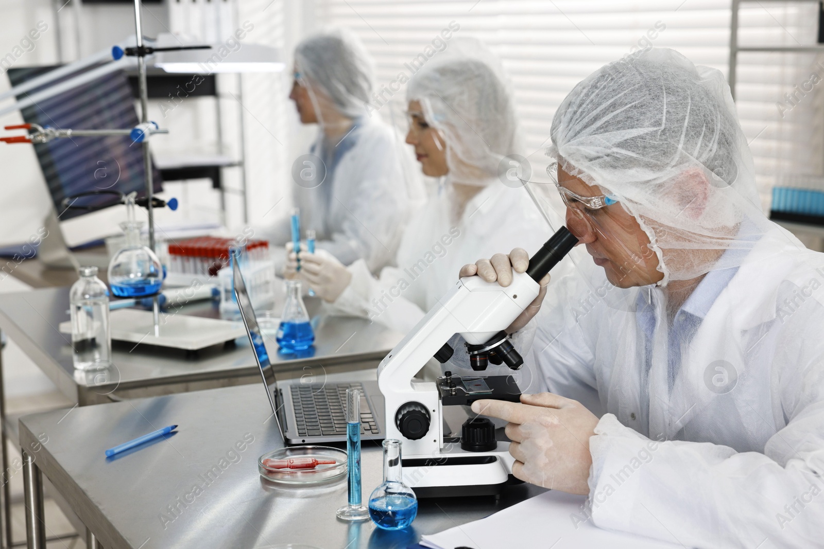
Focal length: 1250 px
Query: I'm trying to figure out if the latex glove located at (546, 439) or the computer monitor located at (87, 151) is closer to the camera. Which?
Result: The latex glove
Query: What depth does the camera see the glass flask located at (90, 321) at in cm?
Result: ~202 centimetres
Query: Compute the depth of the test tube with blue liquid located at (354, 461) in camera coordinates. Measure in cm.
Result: ~141 centimetres
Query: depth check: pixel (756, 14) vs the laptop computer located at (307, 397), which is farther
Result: Pixel (756, 14)
